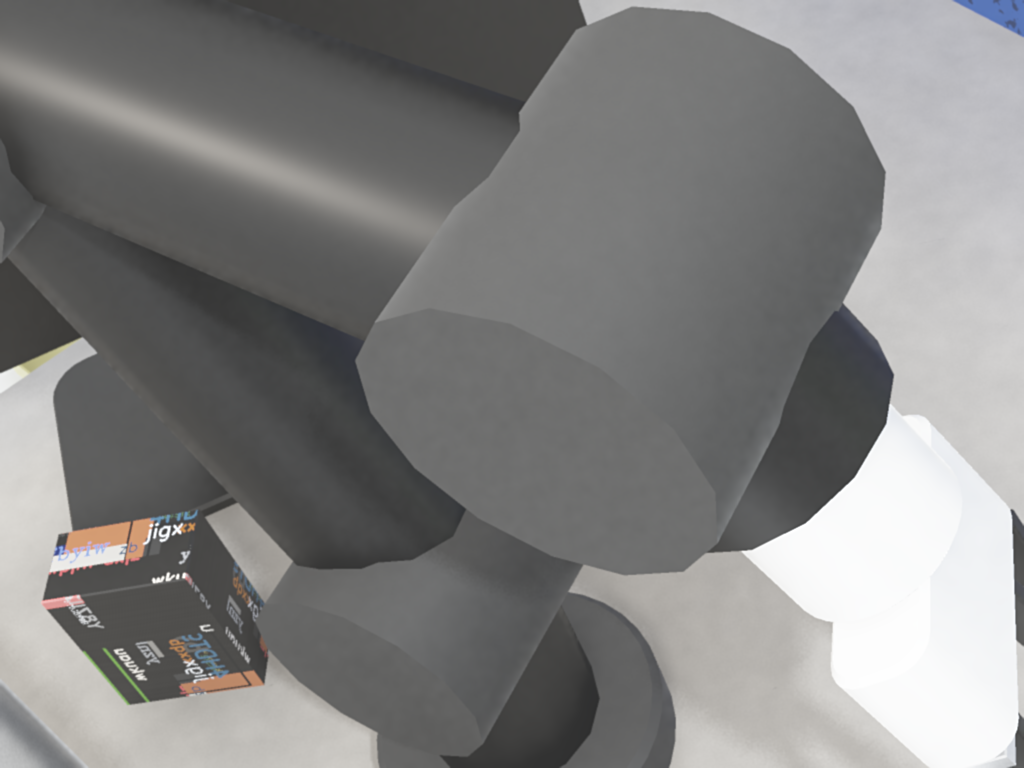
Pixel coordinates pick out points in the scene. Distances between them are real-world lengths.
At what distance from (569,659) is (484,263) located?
1.286 feet

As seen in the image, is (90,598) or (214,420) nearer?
(214,420)

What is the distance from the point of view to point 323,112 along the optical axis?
51.7cm

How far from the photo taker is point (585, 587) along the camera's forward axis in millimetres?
943

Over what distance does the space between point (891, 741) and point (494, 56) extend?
423 mm

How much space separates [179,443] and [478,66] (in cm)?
29.0

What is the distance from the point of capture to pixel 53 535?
108.7 centimetres

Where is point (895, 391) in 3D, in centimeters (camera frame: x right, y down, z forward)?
(20.3, 0.4, 96.7)

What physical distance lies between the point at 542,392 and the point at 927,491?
14.3 cm

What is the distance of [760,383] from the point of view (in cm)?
46.9

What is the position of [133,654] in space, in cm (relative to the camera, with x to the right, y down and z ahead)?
(-19.6, 14.0, 94.5)

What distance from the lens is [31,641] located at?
3.397ft

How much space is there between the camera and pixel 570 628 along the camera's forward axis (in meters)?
0.834

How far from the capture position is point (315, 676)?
78.1cm

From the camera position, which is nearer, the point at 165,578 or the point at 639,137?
the point at 639,137

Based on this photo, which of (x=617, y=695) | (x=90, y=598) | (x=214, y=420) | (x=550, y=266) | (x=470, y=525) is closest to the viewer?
(x=550, y=266)

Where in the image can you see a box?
[158,608]

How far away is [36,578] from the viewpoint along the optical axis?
1.067 m
